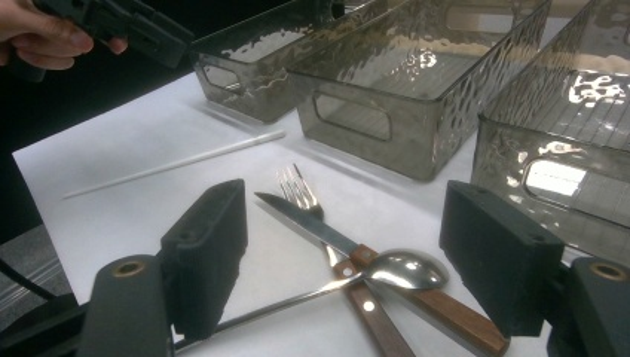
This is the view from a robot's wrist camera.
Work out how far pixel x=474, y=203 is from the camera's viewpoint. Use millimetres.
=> roughly 83 millimetres
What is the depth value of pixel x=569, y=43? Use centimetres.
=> roughly 29.6 centimetres
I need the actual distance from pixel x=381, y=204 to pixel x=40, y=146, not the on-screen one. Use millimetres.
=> roughly 476 millimetres
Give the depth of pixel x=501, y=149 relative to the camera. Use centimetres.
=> roughly 19.6 centimetres
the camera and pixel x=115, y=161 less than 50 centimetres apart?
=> yes
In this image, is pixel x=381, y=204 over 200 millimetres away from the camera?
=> yes
